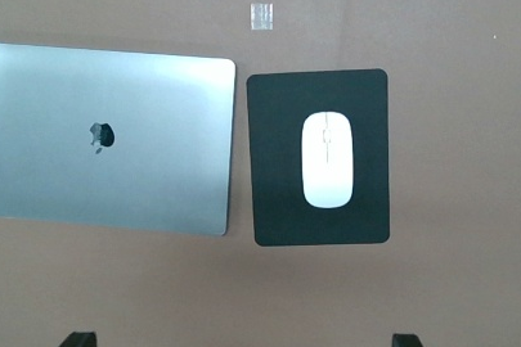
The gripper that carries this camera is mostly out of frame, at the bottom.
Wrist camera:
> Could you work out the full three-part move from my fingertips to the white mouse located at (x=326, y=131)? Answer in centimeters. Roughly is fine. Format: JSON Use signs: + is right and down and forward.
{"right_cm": 7, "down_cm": -5, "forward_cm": 43}
